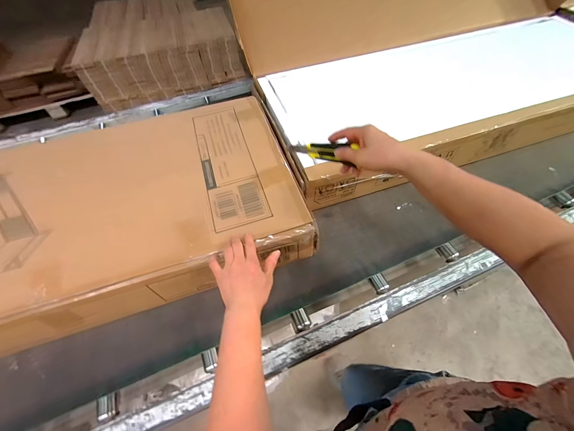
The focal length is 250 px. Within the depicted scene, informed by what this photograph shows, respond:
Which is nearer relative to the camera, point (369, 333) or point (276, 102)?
point (276, 102)

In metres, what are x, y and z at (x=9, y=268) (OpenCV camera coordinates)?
(-0.531, 0.101, 0.483)

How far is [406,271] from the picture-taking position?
728 mm

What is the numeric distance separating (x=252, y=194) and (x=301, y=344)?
33.1 centimetres

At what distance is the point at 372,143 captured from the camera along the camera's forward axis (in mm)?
376

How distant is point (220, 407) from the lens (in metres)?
0.279

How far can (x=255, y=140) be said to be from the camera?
66.5 cm

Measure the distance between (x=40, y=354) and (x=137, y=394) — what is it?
0.213 meters

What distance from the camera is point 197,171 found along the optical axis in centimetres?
61.2

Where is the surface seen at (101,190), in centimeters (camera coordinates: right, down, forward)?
(-44.4, -6.0, 60.5)

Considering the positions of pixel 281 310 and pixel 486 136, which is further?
pixel 486 136

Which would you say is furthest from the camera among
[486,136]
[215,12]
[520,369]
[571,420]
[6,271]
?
[215,12]

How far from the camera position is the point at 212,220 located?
0.526 metres

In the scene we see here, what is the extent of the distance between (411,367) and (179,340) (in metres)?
1.167

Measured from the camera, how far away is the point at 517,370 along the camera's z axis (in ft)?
3.694

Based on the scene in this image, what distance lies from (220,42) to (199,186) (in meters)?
1.776

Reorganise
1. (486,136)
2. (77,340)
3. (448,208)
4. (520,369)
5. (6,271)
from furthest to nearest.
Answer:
(520,369) → (486,136) → (77,340) → (6,271) → (448,208)

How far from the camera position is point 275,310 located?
55.2 cm

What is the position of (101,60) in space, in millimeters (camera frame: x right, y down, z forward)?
(-1267, -1055, 1720)

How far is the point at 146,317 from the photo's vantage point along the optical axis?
1.799ft

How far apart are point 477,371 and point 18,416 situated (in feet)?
5.159

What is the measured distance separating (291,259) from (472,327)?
126.4 centimetres

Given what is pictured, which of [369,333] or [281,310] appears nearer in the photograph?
[281,310]
